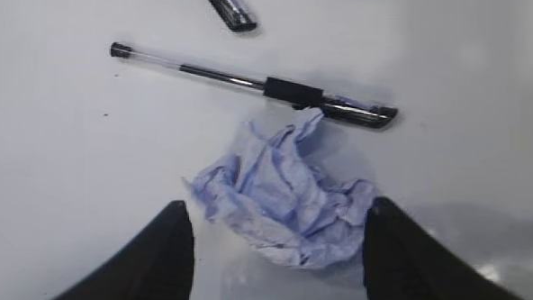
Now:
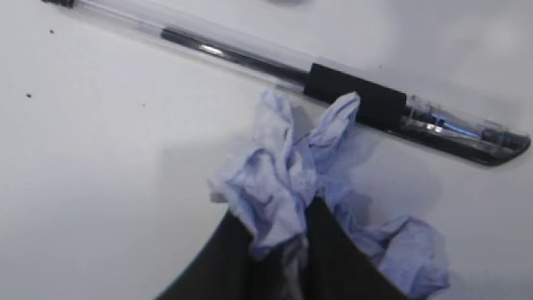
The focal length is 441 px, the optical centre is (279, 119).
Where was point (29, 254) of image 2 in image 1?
[113, 213]
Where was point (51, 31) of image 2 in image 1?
[116, 75]
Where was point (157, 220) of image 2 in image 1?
[191, 177]
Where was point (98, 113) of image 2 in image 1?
[147, 117]
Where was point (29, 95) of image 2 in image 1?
[105, 115]
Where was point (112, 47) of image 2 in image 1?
[151, 77]
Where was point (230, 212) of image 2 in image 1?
on the gripper
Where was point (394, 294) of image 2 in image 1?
on the gripper
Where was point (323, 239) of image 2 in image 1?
on the gripper
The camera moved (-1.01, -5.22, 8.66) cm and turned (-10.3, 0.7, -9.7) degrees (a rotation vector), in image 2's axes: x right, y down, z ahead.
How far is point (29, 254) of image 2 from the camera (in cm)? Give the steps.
Same point in image 1: (113, 213)
Lens distortion: small
With the camera's turn undone = (113, 213) rotated by (10.3, -0.7, 9.7) degrees = (103, 104)
Shift in y = 104 - 254 = -150 px
Pixels from centre = 104 - 119 = -15 px
Depth = (focal length × move down - pixels from centre × move ahead) / shift = (441 × (-5.22) - (-15) × 8.66) / (-150) = (-2302.02 - (-129.9)) / (-150) = -2172.12 / (-150) = 14.5 cm
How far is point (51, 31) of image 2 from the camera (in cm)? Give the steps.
Same point in image 1: (116, 75)
Lens distortion: small
With the camera's turn undone = (116, 75) rotated by (10.3, -0.7, 9.7) degrees = (120, -37)
Shift in x = 120 - 51 = 69 px
Pixels from centre = 120 - 279 = -159 px
Depth = (focal length × move right - pixels from centre × move ahead) / shift = (441 × (-1.01) - (-159) × 8.66) / 69 = (-445.41 - (-1376.94)) / 69 = 931.53 / 69 = 13.5 cm
